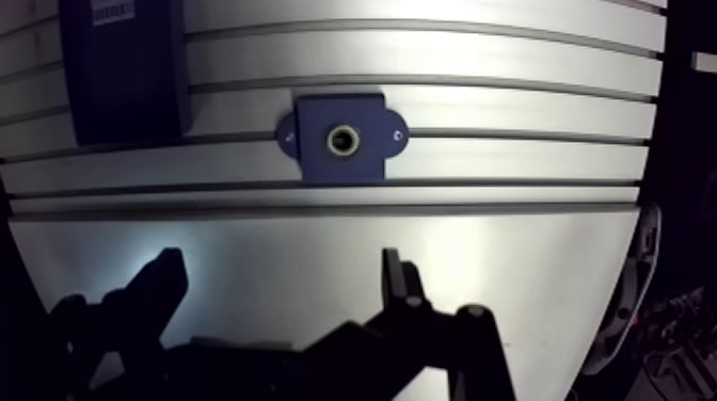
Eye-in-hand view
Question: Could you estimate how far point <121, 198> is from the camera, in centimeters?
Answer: Depth: 40.0 centimeters.

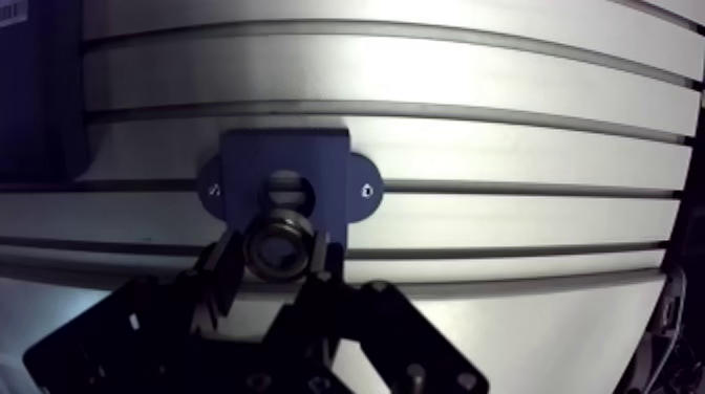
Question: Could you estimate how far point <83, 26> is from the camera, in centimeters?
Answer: Depth: 20.7 centimeters.

